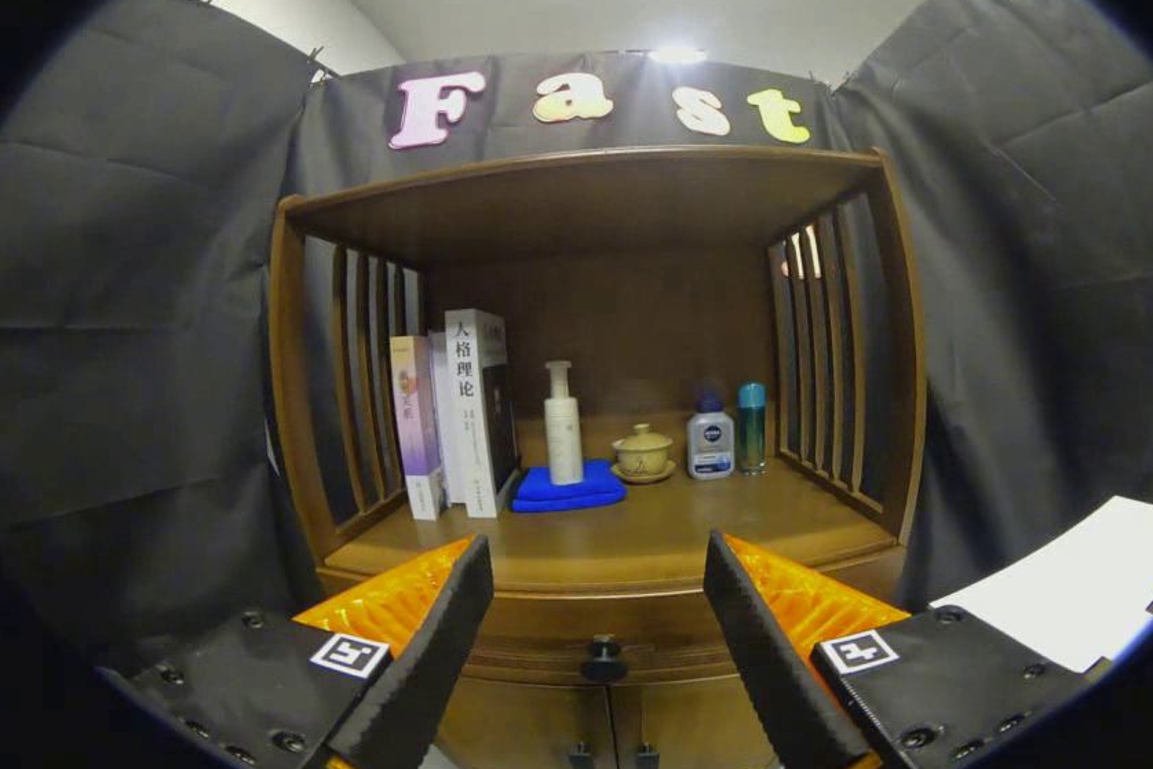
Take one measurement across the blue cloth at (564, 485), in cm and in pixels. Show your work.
Physical size ≈ 12.3 cm
Edge pixels: (515, 491), (619, 480)
Size in the image = √((619 - 515)² + (491 - 480)²) = 105 px
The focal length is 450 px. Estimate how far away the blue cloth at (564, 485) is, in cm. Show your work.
Depth = focal length × physical size / size in the image = 450 × 12.3 / 105 = 52.7 cm
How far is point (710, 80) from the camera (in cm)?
125.4
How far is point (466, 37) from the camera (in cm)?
221.6
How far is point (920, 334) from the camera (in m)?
0.294
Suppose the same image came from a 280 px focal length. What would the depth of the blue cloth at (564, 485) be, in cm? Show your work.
Depth = focal length × physical size / size in the image = 280 × 12.3 / 105 = 32.8 cm
